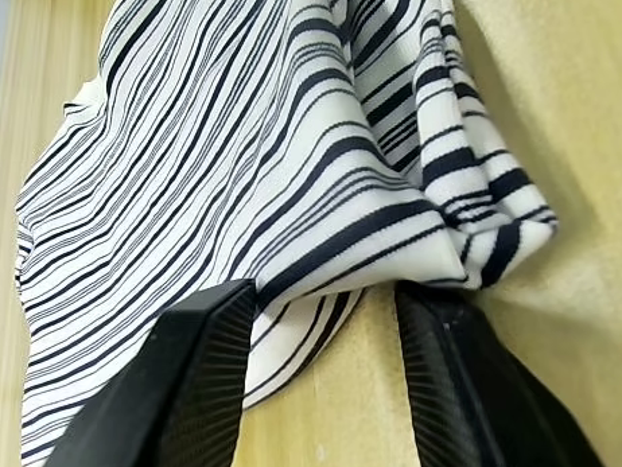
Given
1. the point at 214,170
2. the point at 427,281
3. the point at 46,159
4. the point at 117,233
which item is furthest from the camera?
the point at 46,159

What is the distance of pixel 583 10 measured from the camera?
0.282 feet

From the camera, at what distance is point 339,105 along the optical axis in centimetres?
10.5

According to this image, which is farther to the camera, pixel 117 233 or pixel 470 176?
pixel 117 233

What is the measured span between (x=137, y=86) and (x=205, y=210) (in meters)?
0.114

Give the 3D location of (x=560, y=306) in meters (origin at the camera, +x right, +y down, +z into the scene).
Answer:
(0.048, 0.014, 0.075)

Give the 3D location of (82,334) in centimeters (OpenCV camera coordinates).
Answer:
(-12.6, 5.7, 23.1)

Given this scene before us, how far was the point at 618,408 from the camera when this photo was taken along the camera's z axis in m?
0.067

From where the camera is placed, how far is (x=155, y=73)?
23.1cm

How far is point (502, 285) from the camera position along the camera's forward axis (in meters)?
0.080

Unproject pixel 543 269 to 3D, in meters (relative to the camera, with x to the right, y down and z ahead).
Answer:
(0.046, 0.007, 0.077)

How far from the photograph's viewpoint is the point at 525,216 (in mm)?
78

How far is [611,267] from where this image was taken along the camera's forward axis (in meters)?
0.072

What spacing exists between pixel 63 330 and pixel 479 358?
0.255m

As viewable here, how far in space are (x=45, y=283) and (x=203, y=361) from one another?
0.861ft

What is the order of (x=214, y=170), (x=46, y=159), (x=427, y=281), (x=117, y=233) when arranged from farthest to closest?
(x=46, y=159), (x=117, y=233), (x=214, y=170), (x=427, y=281)

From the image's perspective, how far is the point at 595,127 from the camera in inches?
3.11

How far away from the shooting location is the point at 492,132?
8.6 centimetres

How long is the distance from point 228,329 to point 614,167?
0.079 metres

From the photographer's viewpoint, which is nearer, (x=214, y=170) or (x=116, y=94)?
(x=214, y=170)

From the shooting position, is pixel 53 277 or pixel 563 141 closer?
pixel 563 141

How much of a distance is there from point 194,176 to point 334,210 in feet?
0.363

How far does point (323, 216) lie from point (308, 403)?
61 mm
